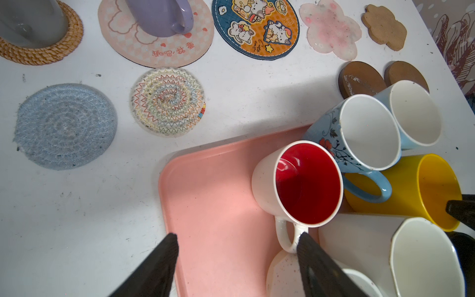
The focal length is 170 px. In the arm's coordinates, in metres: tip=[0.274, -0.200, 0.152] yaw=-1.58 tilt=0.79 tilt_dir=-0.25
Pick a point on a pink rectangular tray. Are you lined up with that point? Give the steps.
Pink rectangular tray: at (223, 228)
Where the gripper would land if lowered straight down: (212, 215)
Offset right in the image ≈ 0.015 m
Offset up in the image ≈ -0.015 m
Image right, in the arm's axes = (cos(yaw), sin(yaw)) = (cos(-1.58), sin(-1.58)) = (-0.009, -1.000)
Image up, in the arm's axes = (-sin(yaw), cos(yaw)) = (1.000, -0.009)
Move = offset right · image right + offset up · image up = 0.015 · (-0.009, -1.000) + (-0.015) · (1.000, -0.009) = (-0.015, -0.015) m
New position = tip + move = (0.274, -0.200) + (-0.015, -0.015) = (0.259, -0.215) m
Distance to move = √((-0.015)² + (-0.015)²) = 0.021 m
Lined up (within 0.02 m)? 0.021 ≥ 0.02, so no
